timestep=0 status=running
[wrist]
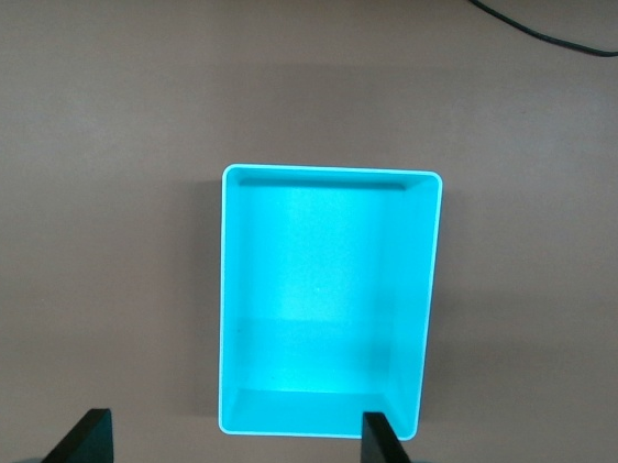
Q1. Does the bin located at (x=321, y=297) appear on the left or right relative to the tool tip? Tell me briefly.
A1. Easy: right.

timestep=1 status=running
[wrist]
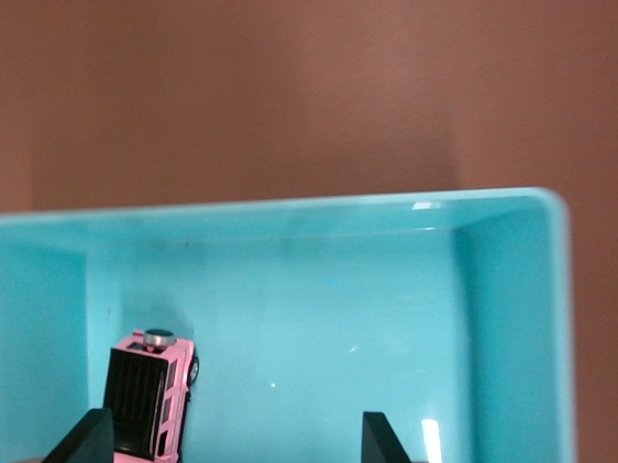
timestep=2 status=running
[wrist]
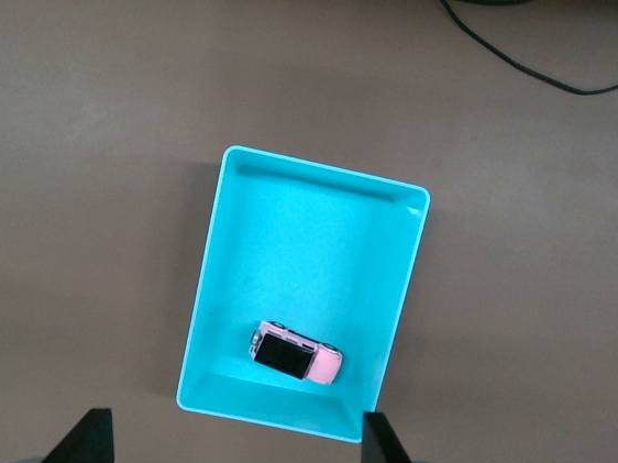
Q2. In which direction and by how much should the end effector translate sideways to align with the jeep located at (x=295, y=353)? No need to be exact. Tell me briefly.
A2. 2 in to the right, roughly.

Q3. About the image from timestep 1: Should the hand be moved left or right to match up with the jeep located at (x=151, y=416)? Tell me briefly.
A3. Left, judging by the image.

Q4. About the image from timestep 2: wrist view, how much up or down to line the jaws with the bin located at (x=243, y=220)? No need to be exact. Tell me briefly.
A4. 3 in up.

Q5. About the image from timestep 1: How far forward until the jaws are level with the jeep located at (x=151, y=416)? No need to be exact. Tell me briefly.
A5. Approximately 4 in.

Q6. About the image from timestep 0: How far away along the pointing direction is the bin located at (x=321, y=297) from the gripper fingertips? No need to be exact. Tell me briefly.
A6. Estimated 16 in.

